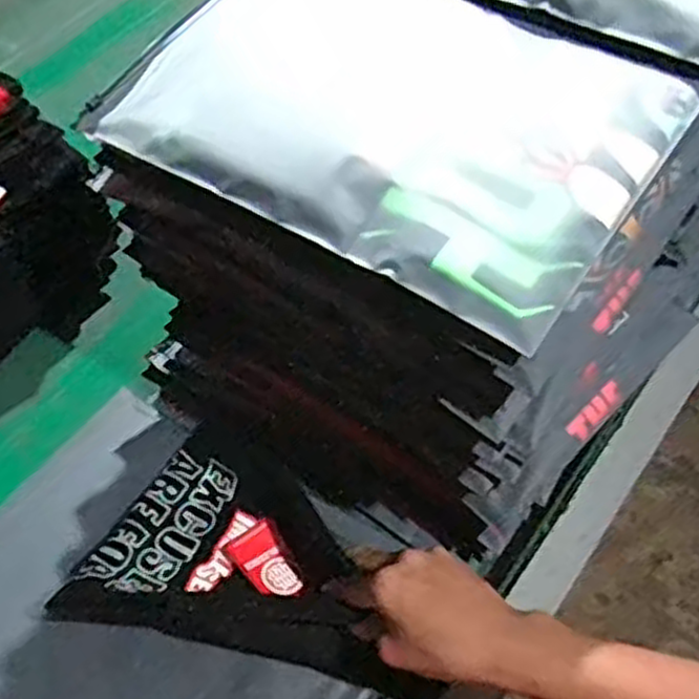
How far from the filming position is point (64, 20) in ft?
3.849

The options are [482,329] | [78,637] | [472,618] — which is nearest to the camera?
[482,329]

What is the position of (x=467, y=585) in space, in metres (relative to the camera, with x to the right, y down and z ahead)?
(0.077, 0.154, 0.528)

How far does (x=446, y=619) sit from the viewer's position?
1.656ft

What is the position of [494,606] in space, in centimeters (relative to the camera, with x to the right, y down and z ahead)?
(9.3, 16.5, 52.0)

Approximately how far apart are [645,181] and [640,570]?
118.2 cm

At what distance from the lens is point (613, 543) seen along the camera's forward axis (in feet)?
5.213

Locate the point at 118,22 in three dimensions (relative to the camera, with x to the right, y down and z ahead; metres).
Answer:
(-0.339, -0.478, 1.190)

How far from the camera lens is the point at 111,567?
2.034 feet

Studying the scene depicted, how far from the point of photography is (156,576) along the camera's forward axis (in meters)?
0.625

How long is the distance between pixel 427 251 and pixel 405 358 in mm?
86

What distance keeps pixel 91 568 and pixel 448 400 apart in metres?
0.316

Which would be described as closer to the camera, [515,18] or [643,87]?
[643,87]

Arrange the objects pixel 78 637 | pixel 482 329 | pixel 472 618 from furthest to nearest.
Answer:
pixel 78 637 > pixel 472 618 > pixel 482 329

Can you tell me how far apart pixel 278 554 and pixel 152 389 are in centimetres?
22.1

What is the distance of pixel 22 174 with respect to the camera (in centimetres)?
71.0

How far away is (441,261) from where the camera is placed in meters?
0.460

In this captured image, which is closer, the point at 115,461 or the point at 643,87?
the point at 643,87

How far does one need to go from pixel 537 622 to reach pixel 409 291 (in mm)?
223

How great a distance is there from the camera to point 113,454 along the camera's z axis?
0.725 metres

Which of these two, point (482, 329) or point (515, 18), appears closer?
point (482, 329)

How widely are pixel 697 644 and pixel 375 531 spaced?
105.4 centimetres

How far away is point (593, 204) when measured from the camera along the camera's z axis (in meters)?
0.489
